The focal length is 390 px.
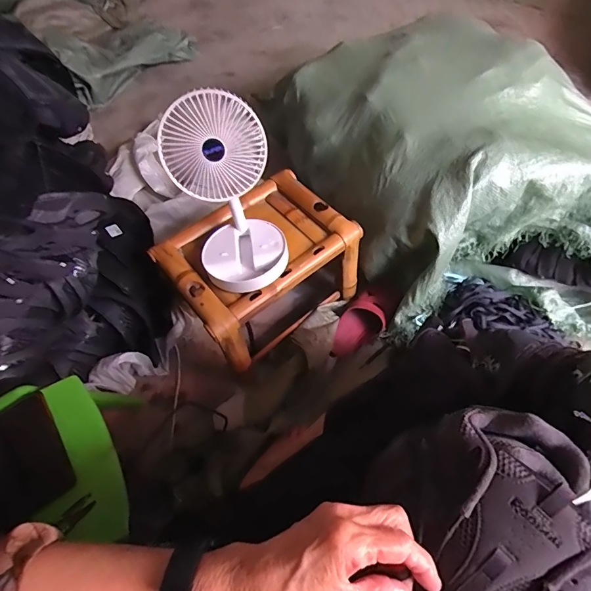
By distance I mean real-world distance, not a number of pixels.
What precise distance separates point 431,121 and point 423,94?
88 mm

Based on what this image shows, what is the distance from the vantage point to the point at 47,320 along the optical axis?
0.77 m

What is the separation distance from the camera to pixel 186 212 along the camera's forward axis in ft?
3.81

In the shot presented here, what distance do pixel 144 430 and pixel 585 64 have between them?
7.076 feet

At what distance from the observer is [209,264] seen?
0.74m

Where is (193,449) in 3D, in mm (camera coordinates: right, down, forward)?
(-208, 313, 799)

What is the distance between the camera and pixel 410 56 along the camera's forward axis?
91.9 cm

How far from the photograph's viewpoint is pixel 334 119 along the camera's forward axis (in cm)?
94.2

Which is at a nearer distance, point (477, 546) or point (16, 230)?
point (477, 546)

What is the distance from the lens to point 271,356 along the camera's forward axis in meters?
0.88

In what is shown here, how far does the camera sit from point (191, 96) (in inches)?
22.12

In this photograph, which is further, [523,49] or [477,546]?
[523,49]

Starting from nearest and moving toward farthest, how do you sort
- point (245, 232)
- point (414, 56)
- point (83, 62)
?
point (245, 232), point (414, 56), point (83, 62)

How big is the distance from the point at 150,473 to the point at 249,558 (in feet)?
1.97

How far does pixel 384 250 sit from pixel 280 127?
602mm

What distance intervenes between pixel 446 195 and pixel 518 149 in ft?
0.48

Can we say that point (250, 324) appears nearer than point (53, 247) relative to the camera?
No

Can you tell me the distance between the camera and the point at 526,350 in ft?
1.52

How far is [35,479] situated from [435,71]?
109.5cm

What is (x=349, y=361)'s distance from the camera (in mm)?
879

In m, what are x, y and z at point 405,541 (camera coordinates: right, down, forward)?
(0.073, 0.163, 0.260)

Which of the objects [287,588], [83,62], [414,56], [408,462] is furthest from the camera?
[83,62]

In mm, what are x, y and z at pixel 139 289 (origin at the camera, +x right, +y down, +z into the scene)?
(-335, -12, 844)
